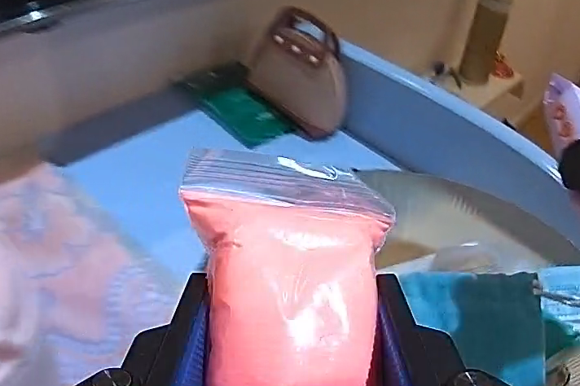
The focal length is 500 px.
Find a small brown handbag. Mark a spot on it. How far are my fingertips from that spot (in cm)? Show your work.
Where the fingertips would meet: at (288, 289), depth ≈ 13.1 cm
Small brown handbag: at (296, 72), depth ≈ 46.7 cm
Ahead = object depth - fingertip depth = 46.7 - 13.1 = 33.6 cm
Right of the fingertips ≈ 0.7 cm
Down from the fingertips ≈ -11.6 cm
Total distance = √(ahead² + right² + down²) = √(33.6² + 0.7² + (-11.6)²) = 35.6 cm
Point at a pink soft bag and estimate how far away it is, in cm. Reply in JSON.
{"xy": [292, 234], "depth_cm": 11.3}
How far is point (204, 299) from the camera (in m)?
0.103
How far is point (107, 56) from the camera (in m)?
0.449
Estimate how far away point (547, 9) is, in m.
1.385
